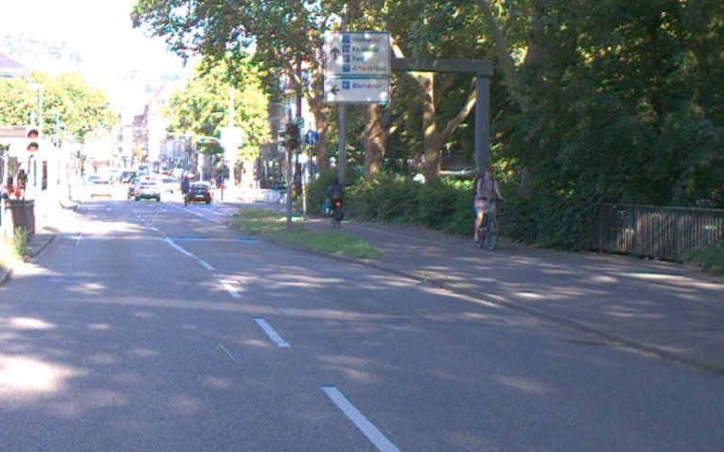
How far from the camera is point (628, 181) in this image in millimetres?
31469

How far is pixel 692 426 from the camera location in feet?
34.0

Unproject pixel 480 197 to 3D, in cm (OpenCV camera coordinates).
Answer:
(266, -62, 3474)

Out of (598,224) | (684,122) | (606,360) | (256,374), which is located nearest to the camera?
(256,374)

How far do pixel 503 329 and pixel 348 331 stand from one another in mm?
1983

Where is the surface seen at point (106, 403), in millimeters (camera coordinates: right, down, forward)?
(-1783, 1190, 10488)

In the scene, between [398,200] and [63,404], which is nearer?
[63,404]

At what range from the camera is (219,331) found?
1566cm

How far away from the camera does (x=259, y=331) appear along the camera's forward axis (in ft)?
51.9

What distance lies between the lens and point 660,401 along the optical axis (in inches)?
458

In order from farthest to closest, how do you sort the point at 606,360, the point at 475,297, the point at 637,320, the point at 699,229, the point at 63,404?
the point at 699,229 > the point at 475,297 > the point at 637,320 > the point at 606,360 > the point at 63,404

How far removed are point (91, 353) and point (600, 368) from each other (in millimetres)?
4512

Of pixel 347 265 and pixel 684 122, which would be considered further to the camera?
pixel 684 122

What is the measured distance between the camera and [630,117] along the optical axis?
99.7ft

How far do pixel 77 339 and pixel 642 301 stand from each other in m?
8.44

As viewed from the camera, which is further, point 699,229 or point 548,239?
point 548,239

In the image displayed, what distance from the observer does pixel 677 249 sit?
28189 millimetres

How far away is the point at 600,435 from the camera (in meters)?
9.76

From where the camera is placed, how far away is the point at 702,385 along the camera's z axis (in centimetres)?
1272

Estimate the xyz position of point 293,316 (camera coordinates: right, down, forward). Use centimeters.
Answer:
(-81, 101, 1779)

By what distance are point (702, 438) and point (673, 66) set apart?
86.1ft

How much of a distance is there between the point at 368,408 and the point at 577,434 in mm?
1525

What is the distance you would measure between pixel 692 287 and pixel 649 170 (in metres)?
8.89
